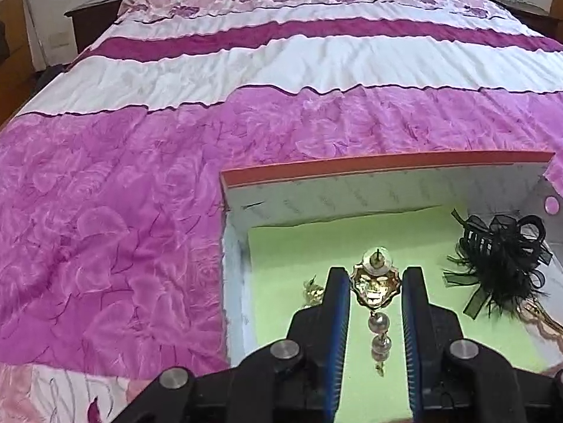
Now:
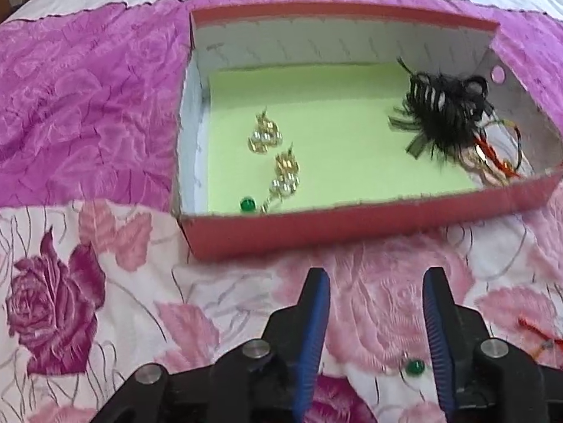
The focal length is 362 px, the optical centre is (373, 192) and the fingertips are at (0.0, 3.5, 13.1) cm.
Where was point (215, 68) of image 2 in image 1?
[253, 225]
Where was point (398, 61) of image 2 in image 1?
[451, 211]
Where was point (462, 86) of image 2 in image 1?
[518, 231]
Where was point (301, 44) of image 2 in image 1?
[347, 197]
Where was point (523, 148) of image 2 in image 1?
out of view
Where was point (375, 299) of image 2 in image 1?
out of view
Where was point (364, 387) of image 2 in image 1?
out of view
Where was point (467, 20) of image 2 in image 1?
[521, 155]
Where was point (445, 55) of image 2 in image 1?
[496, 188]
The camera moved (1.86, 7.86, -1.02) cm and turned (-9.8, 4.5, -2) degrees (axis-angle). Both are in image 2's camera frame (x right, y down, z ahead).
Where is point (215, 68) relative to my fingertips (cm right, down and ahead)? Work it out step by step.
Same point in image 1: (253, 225)
Lens distortion: too large to triangulate
Estimated depth ~ 26.7 cm
Right of the camera ~ -13.0 cm
Down from the camera ~ -10.2 cm
Offset = (right, down, depth) - fingertips = (-13.0, -10.2, 26.7) - (0.0, 3.5, 13.1) = (-13.0, -13.7, 13.6) cm
Between the fingers? no
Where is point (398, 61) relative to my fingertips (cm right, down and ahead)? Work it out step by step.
Same point in image 1: (451, 211)
Lens distortion: too large to triangulate
Estimated depth ~ 32.1 cm
Right of the camera ~ 2.3 cm
Down from the camera ~ -12.2 cm
Offset = (right, down, depth) - fingertips = (2.3, -12.2, 32.1) - (0.0, 3.5, 13.1) = (2.3, -15.7, 19.0) cm
Between the fingers? no
